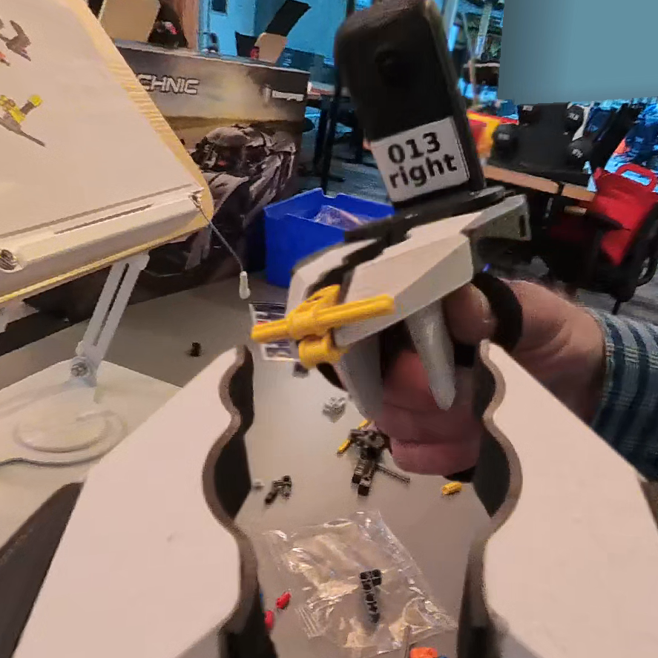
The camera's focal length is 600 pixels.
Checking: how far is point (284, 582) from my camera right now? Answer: It's roughly 36.1 cm from the lens.
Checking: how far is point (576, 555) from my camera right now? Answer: It's roughly 7.3 cm from the lens.
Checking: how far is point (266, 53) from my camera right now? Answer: It's roughly 385.6 cm from the lens.
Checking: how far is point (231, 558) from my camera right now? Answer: It's roughly 7.6 cm from the lens.
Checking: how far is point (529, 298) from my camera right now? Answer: It's roughly 24.6 cm from the lens.
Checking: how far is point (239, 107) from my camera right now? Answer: It's roughly 76.3 cm from the lens.
